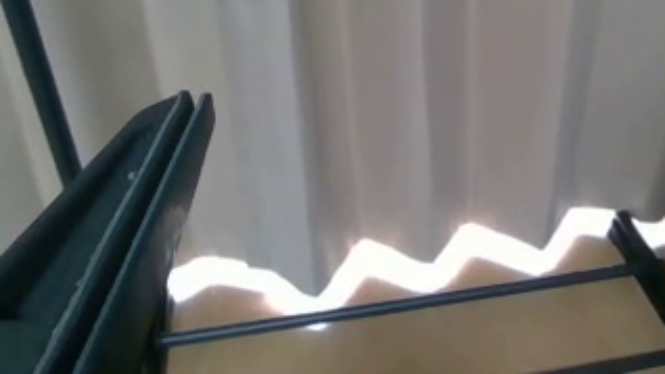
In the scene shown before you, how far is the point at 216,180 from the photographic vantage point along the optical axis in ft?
3.299

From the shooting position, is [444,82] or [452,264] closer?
[444,82]

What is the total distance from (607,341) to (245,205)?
0.552 m

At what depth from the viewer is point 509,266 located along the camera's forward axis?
1.079 metres

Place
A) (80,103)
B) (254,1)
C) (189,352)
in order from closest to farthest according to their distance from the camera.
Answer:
1. (254,1)
2. (80,103)
3. (189,352)

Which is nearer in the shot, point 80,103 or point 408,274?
point 80,103

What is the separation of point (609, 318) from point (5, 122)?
869 mm

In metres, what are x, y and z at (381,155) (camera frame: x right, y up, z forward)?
(0.071, 0.045, 0.971)

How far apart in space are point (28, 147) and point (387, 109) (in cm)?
47.4

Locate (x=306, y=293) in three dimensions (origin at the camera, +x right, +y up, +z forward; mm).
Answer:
(-36, -156, 1036)

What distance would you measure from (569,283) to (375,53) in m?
0.478

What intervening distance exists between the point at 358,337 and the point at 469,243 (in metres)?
0.238

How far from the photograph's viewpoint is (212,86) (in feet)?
2.966

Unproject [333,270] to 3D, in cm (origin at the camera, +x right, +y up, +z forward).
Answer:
(0.4, -12.5, 105.1)

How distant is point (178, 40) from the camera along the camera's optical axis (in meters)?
0.881

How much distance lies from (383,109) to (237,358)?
0.408 m

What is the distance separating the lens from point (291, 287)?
3.447ft

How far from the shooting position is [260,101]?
0.832m

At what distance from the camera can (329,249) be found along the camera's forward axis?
1.023 meters

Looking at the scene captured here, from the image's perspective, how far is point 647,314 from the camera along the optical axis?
0.982 meters

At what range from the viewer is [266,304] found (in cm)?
107.2

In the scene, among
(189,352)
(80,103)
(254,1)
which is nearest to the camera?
(254,1)

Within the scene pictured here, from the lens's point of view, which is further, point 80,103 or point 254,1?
point 80,103
